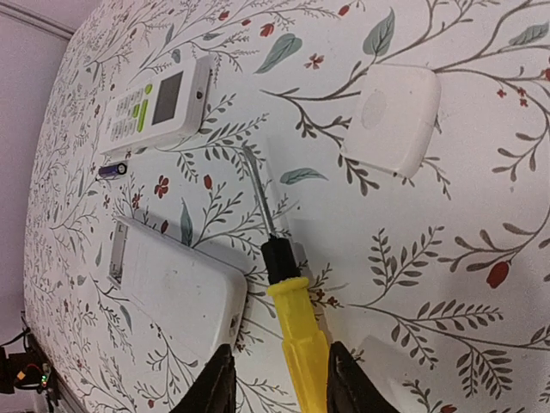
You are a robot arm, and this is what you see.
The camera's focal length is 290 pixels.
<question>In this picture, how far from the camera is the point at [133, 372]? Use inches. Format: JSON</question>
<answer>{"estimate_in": 7.8}</answer>
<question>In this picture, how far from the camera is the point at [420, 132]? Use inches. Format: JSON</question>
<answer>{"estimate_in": 4.2}</answer>
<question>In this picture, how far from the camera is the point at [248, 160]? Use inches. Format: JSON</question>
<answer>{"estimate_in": 6.2}</answer>
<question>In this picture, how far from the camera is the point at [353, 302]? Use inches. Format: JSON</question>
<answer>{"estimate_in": 4.7}</answer>
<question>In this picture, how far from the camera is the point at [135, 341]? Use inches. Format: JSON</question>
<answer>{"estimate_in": 7.9}</answer>
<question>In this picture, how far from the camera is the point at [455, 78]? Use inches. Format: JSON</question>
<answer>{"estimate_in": 4.1}</answer>
